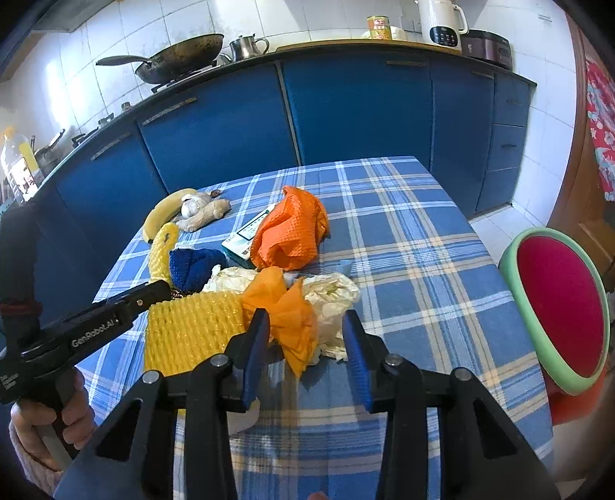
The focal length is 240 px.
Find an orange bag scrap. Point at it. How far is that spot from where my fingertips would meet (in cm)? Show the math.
Where the fingertips would meet: at (307, 319), depth ≈ 12.9 cm
Orange bag scrap: at (287, 240), depth ≈ 19.5 cm
Ahead = object depth - fingertip depth = 19.5 - 12.9 = 6.6 cm
Right of the fingertips ≈ -1.6 cm
Down from the fingertips ≈ -4.8 cm
Straight-line distance = √(ahead² + right² + down²) = √(6.6² + (-1.6)² + (-4.8)²) = 8.3 cm
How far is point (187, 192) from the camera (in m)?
0.40
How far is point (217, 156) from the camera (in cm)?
54.4
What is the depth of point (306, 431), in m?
0.13
